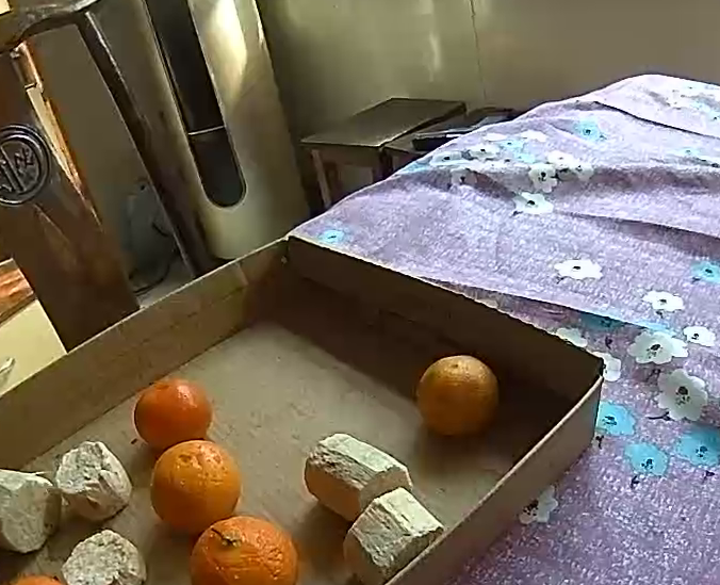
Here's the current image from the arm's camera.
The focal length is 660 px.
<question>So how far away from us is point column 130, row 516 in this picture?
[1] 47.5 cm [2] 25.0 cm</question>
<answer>2</answer>
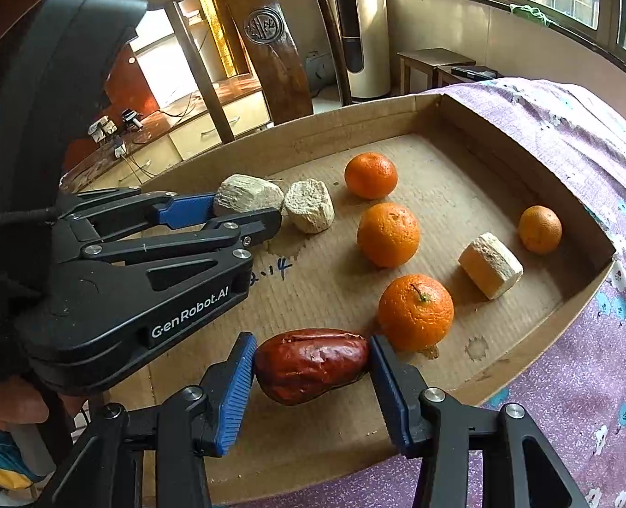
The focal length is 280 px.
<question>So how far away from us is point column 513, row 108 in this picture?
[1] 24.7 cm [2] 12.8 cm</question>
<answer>1</answer>
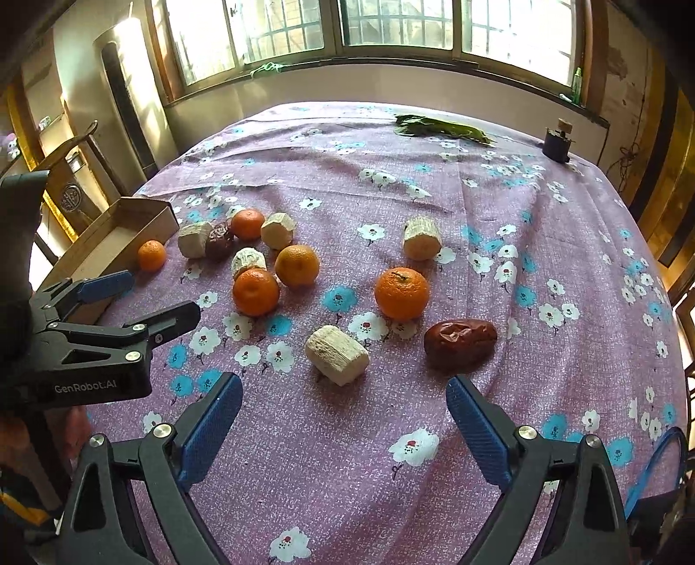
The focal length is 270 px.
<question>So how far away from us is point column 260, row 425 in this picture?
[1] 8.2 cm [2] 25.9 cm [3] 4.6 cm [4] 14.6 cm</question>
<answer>4</answer>
